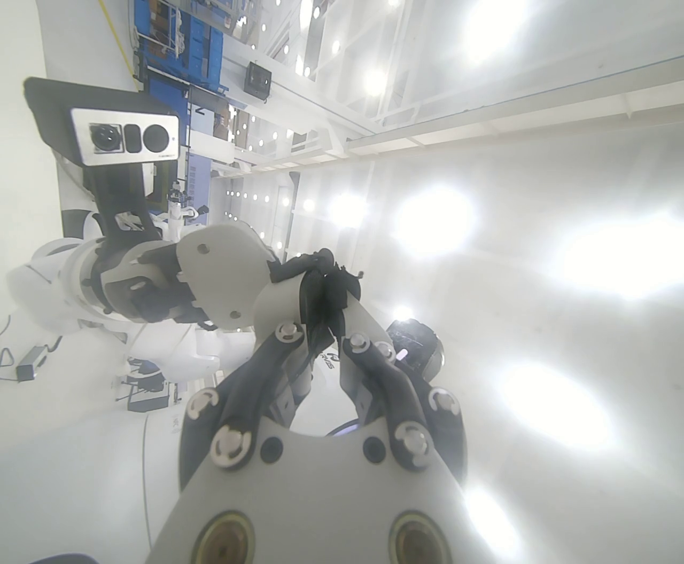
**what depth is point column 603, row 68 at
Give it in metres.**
2.59

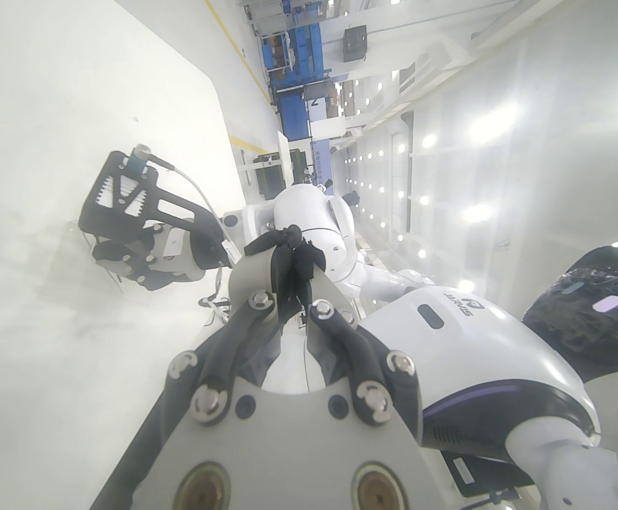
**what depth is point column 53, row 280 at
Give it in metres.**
0.23

